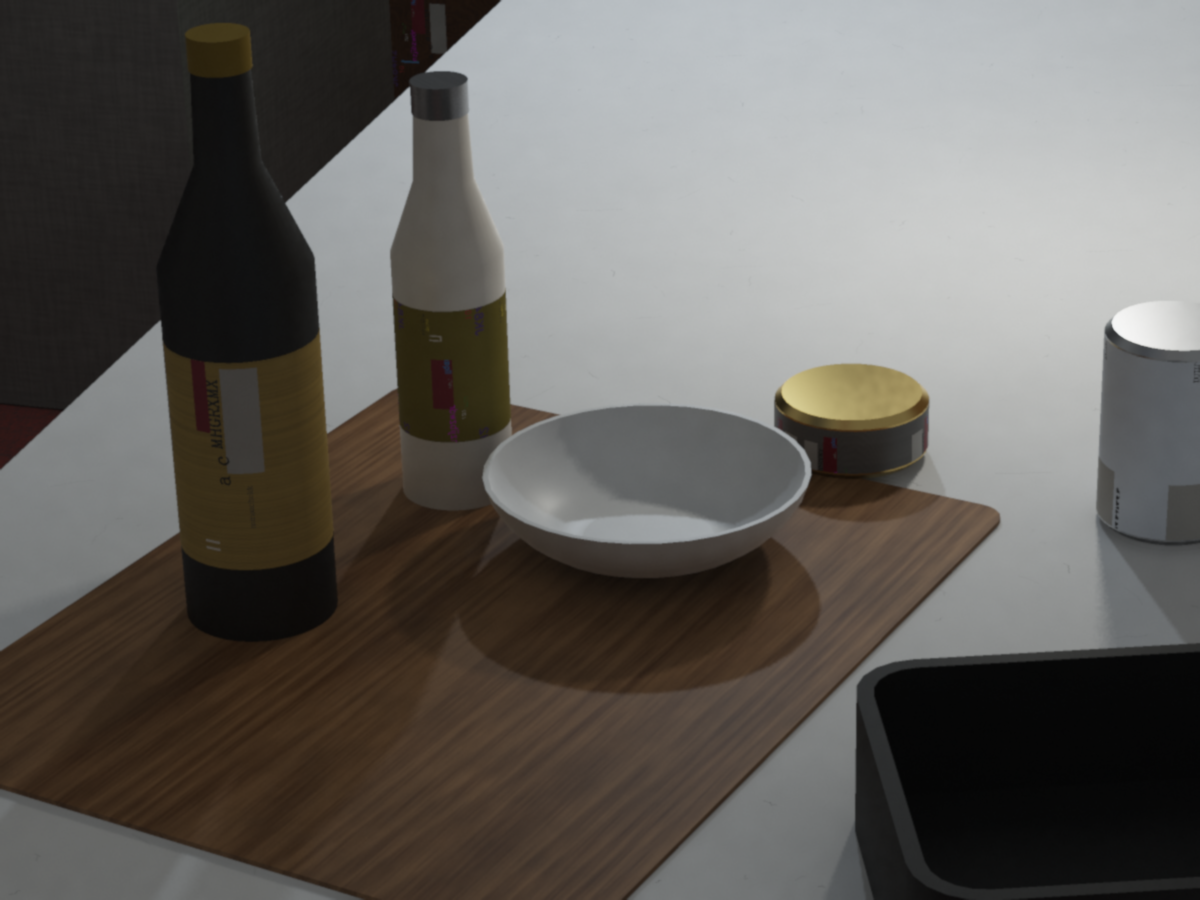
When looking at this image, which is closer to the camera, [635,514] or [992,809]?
[992,809]

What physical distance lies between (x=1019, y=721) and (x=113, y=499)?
0.559m

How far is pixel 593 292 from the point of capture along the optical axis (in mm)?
1968

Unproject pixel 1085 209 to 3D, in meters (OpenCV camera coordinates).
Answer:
(0.321, -0.159, 2.079)

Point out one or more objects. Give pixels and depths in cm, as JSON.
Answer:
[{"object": "can", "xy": [855, 419], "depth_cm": 169.4}]

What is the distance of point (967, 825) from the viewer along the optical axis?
138.4 centimetres

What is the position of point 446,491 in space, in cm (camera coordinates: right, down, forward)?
(-8.2, 2.2, 168.0)

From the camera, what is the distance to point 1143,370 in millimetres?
1593

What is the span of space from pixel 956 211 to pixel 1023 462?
1.279 ft

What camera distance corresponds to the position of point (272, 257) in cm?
148.3

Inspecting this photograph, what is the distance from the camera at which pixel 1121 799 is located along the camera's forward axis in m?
1.401

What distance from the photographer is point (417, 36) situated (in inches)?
168.25

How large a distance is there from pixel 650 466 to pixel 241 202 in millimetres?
318

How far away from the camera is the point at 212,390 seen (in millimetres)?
1500

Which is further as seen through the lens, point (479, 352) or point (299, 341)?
point (479, 352)

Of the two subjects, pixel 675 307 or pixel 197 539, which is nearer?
pixel 197 539

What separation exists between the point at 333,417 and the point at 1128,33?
34.84 inches

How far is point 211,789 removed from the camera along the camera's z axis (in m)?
1.429
